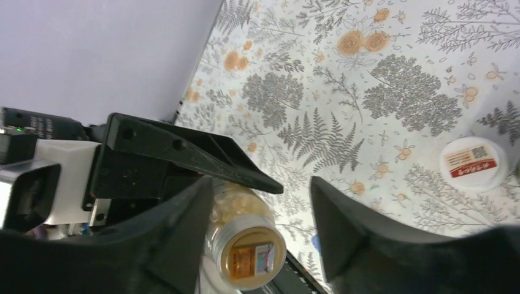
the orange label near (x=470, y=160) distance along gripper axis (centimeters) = 4.6
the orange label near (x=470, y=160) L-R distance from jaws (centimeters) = 16.7 to the right
